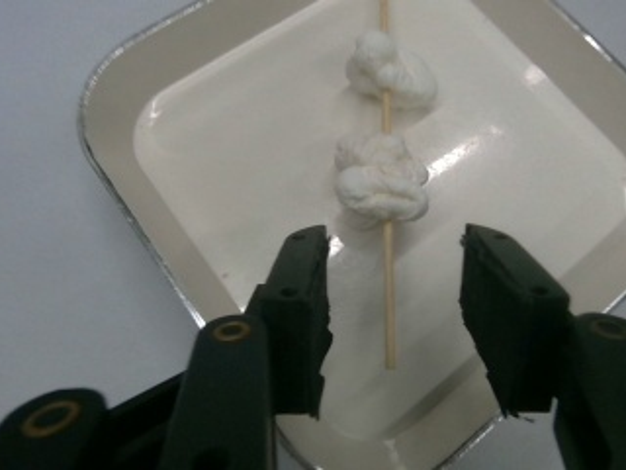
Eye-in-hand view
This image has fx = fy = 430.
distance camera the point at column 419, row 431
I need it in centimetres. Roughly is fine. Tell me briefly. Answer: In camera coordinates, the point at column 419, row 431 has a depth of 12 cm.
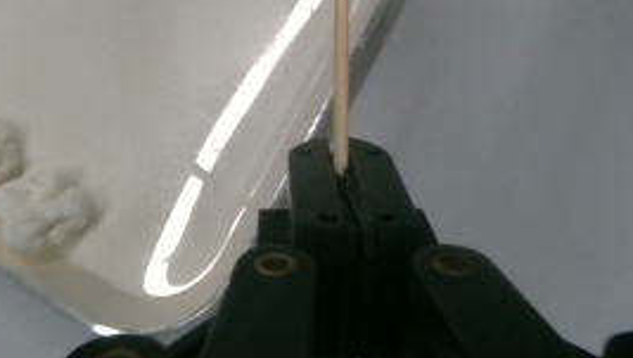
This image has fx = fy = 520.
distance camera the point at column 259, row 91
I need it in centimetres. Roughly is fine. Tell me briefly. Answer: In camera coordinates, the point at column 259, row 91 has a depth of 16 cm.
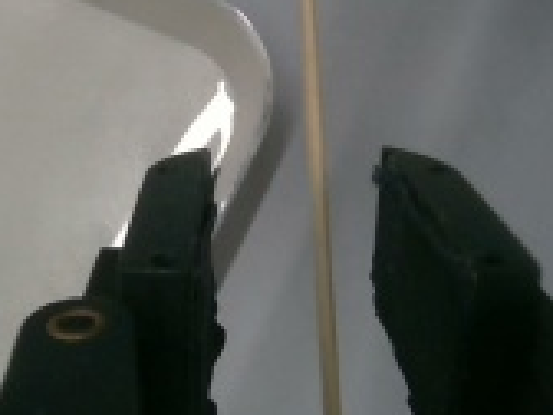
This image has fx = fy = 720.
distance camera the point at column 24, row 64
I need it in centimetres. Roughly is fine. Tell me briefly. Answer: In camera coordinates, the point at column 24, row 64 has a depth of 19 cm.
